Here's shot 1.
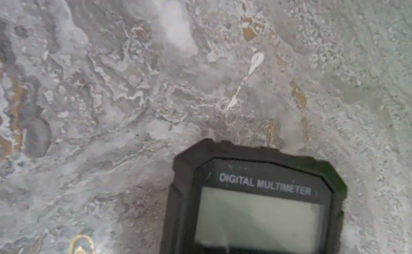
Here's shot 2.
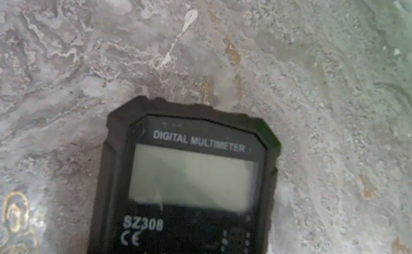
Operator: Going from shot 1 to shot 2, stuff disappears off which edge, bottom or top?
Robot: Top.
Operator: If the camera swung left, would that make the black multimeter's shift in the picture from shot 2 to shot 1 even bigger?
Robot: Yes.
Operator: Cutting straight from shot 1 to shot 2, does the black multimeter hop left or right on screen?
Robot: Left.
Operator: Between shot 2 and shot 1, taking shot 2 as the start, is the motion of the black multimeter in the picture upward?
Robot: No.
